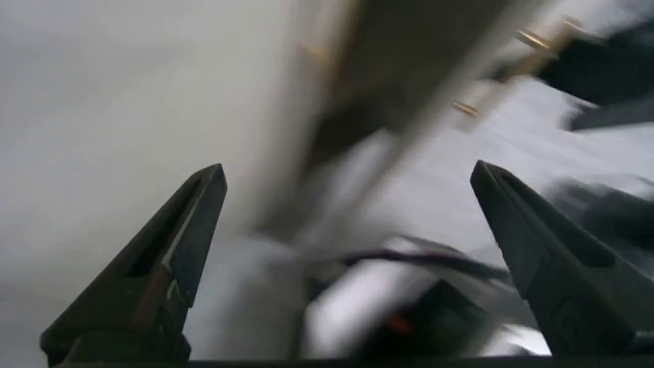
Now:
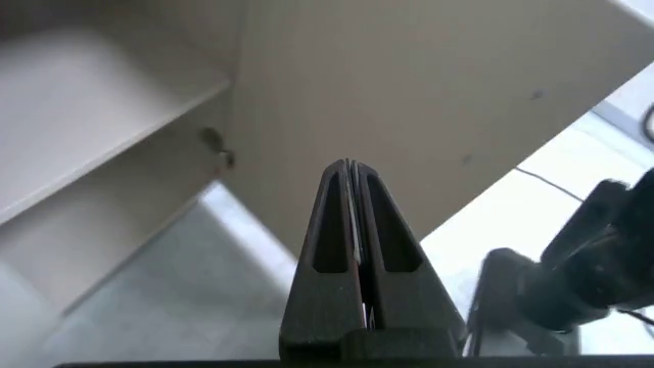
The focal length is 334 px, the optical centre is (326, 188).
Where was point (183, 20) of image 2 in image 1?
out of view
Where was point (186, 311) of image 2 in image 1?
[354, 232]
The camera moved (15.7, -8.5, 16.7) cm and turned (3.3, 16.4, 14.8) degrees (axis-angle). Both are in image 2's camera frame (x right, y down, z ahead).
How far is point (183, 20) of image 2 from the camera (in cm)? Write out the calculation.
Match in image 1: out of view, so can't triangulate
Depth ~ 55.0 cm
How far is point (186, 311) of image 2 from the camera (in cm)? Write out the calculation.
Match in image 1: (354, 232)
Lens distortion: small
With the camera's turn undone = (354, 232) rotated by (-3.3, -16.4, -14.8) degrees = (272, 256)
Parallax in x = 272 - 186 = 86 px
Pixels from centre = 272 - 326 = -54 px
Depth = (focal length * move right - pixels from centre * move ahead) / parallax = (334 * 15.7 - (-54) * 16.7) / 86 = (5243.8 - (-901.8)) / 86 = 6145.6 / 86 = 71.5 cm
